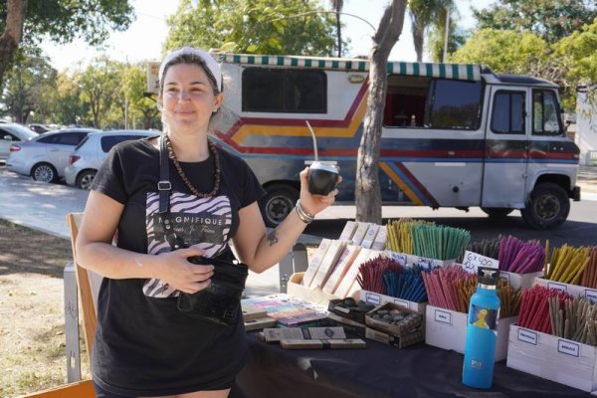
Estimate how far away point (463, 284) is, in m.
2.28
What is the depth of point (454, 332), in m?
2.30
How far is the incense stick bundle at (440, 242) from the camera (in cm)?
268.6
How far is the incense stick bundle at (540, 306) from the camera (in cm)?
205.7
